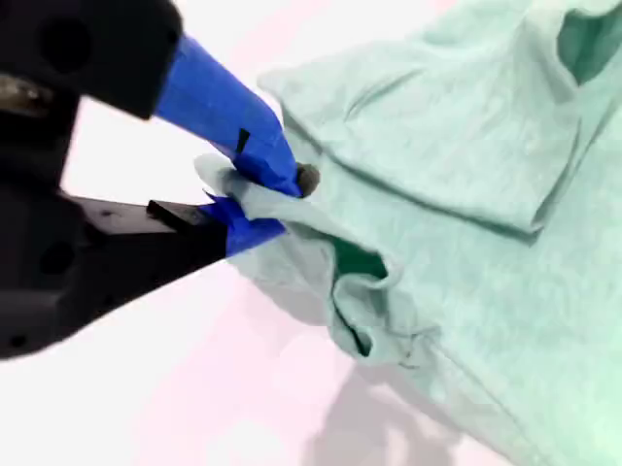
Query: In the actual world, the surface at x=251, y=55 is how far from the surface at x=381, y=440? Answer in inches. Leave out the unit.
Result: 7.5
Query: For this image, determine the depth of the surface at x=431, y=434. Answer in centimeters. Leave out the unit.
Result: 11.7
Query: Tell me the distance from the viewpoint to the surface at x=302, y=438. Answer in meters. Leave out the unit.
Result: 0.147
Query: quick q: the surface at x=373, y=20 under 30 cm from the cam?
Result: yes
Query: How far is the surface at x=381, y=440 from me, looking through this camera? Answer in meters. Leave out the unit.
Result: 0.126
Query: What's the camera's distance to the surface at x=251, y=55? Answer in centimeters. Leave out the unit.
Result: 20.8
